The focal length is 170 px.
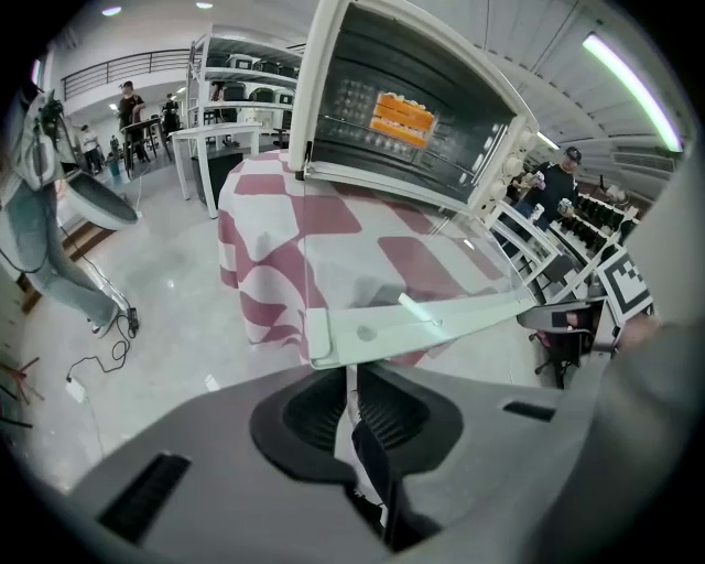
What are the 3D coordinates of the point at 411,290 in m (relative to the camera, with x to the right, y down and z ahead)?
(0.049, 0.010, 0.125)

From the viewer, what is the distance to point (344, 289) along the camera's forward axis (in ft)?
0.41

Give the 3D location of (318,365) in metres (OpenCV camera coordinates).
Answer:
(-0.017, 0.050, 0.087)

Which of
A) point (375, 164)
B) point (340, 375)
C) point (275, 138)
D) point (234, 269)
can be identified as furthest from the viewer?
point (275, 138)

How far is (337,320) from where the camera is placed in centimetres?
10.3

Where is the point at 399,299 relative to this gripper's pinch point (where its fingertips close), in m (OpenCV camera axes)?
(0.031, -0.037, 0.016)

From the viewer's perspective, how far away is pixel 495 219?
3.614 feet

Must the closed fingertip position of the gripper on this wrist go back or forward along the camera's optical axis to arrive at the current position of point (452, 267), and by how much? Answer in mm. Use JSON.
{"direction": "forward", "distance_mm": 51}

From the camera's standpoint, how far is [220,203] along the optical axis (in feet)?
0.68

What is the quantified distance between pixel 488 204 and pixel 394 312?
0.37 metres

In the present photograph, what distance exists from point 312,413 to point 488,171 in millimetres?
427

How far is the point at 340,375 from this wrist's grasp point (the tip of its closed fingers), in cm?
2.4

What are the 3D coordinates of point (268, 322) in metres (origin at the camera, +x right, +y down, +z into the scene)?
(-0.132, 0.073, 0.250)

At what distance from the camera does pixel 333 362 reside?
0.09 metres

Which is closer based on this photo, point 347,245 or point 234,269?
point 347,245

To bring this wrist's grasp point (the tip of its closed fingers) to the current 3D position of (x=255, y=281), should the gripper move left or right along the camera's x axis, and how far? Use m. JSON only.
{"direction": "left", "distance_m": 0.115}

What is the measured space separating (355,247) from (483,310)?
5.09 inches

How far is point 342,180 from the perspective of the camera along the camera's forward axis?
0.21 metres

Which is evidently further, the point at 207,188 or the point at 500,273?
the point at 207,188

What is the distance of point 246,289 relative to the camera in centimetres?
18.7

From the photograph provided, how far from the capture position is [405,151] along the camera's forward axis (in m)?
0.22

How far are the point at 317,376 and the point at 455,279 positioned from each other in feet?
0.49

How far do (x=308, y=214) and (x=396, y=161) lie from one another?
6.98 inches

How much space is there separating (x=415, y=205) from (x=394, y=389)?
280mm

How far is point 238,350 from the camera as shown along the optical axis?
62.5 centimetres

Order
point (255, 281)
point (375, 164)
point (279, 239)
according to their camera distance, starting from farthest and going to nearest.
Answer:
point (375, 164)
point (255, 281)
point (279, 239)
